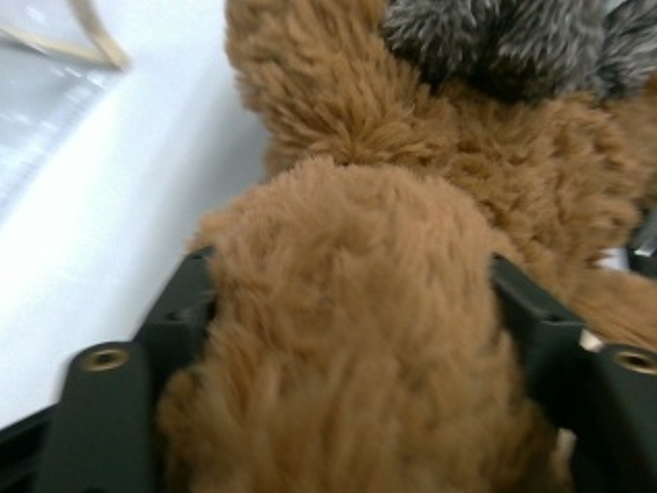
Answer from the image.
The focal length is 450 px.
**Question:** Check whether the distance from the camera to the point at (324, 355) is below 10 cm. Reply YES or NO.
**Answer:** YES

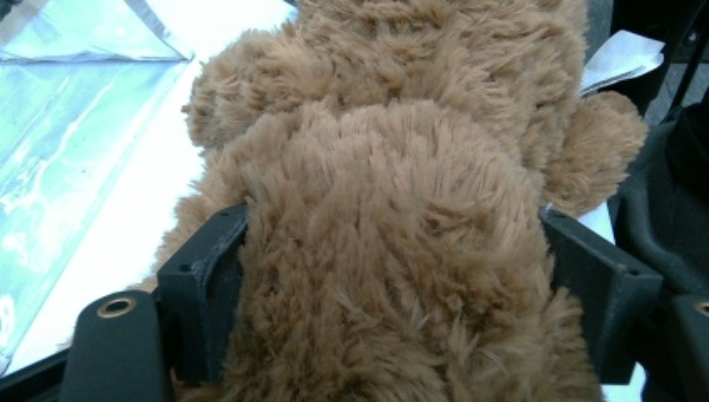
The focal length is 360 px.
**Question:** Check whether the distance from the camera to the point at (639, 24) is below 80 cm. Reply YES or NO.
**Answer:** YES

